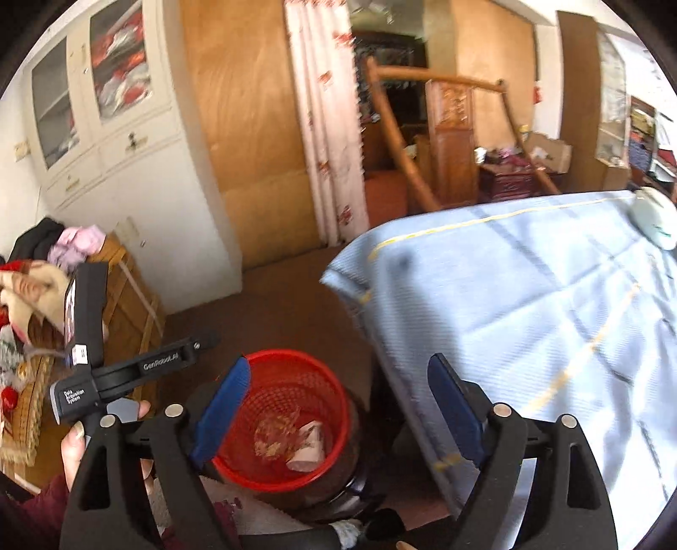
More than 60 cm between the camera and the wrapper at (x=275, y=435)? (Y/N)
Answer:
N
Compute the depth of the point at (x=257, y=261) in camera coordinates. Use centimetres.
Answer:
168.9 cm.
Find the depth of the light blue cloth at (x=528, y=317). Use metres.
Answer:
It's about 0.139 m away.
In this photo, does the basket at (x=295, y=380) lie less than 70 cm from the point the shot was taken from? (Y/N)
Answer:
Y
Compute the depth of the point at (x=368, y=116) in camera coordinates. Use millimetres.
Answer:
Roughly 2805 mm.
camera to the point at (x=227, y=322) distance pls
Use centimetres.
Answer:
The point at (x=227, y=322) sits about 119.6 cm away.
